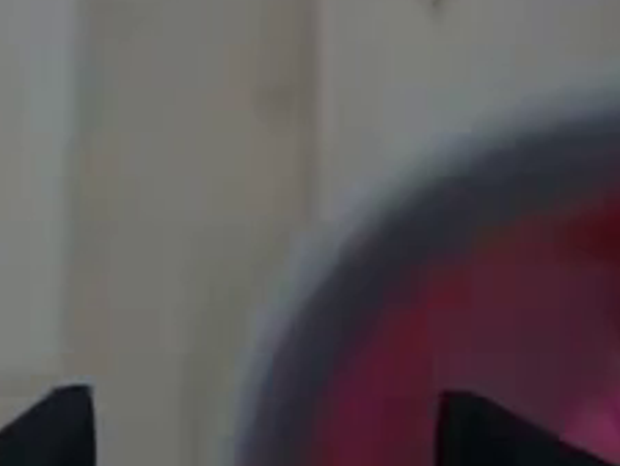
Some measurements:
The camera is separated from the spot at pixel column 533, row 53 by 27.4 centimeters.
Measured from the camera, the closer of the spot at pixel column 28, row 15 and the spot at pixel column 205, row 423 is the spot at pixel column 205, row 423.
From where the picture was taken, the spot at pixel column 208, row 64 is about 28.9 centimeters away.
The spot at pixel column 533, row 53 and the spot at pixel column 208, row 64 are 9.7 centimeters apart.
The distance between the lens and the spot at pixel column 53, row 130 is 29.3 centimeters.
